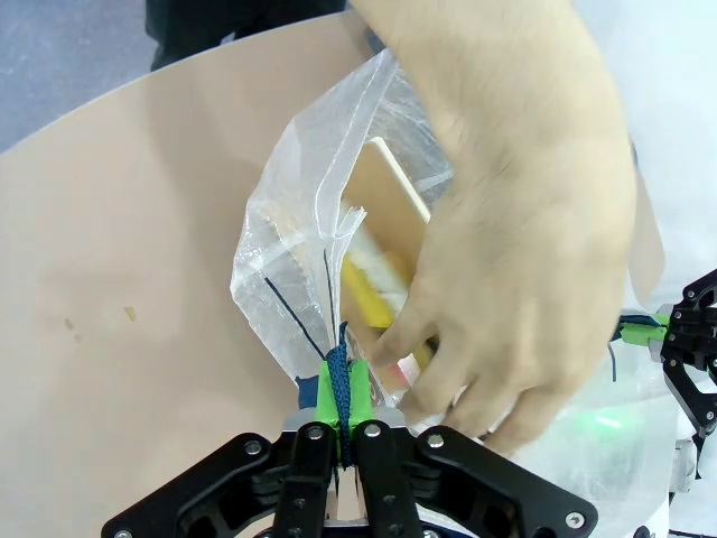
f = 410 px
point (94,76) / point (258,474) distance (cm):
142.0
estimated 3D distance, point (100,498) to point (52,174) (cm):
29.4
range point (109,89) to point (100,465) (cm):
121.4
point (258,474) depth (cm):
9.1
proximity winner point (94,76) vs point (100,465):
point (100,465)
